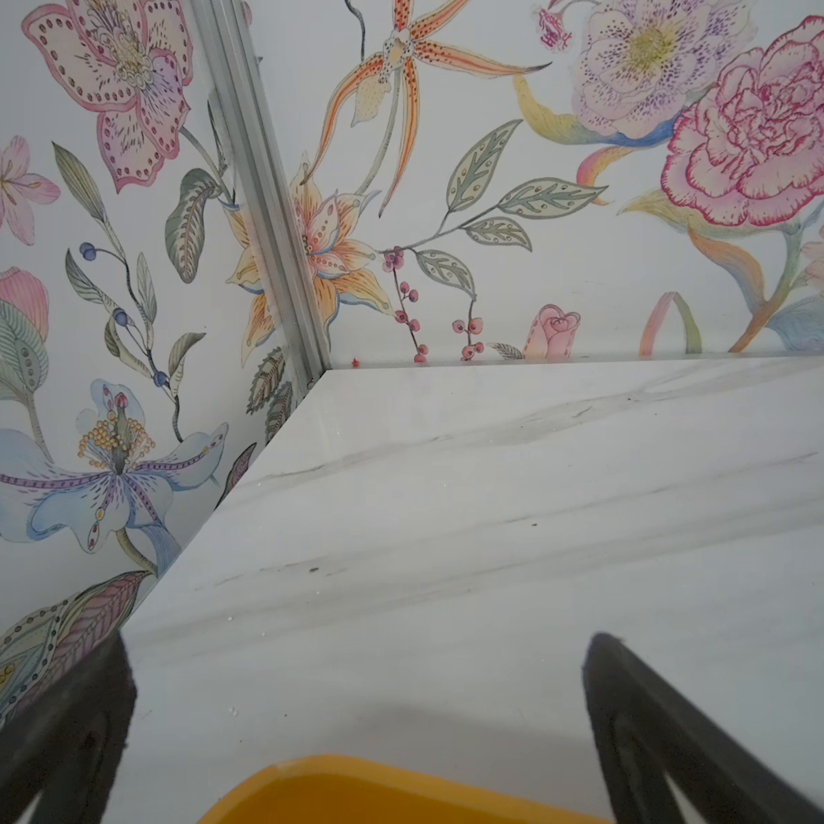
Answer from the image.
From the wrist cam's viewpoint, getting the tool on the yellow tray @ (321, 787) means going down.
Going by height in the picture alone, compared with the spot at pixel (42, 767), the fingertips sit higher.
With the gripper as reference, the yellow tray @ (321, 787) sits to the left.
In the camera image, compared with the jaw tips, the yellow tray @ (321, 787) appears lower.
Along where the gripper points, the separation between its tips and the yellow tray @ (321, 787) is 1.5 centimeters.
